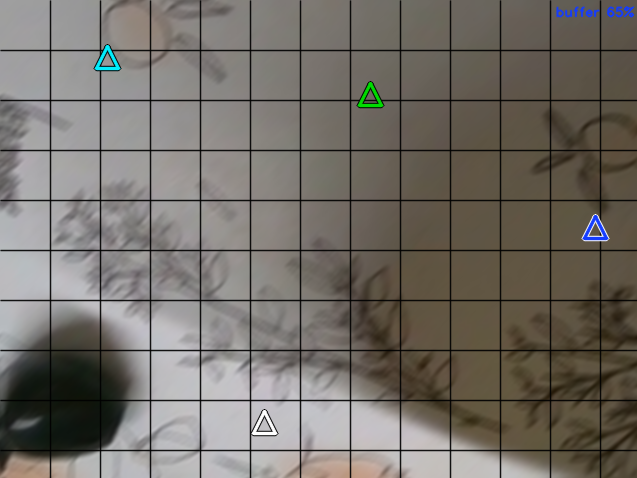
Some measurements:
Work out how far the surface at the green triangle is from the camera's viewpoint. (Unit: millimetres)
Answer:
93
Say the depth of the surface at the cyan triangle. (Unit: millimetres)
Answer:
101
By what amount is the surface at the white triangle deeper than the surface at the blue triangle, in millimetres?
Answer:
24
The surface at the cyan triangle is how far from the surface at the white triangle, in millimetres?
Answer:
50
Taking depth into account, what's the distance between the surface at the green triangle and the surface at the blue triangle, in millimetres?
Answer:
26
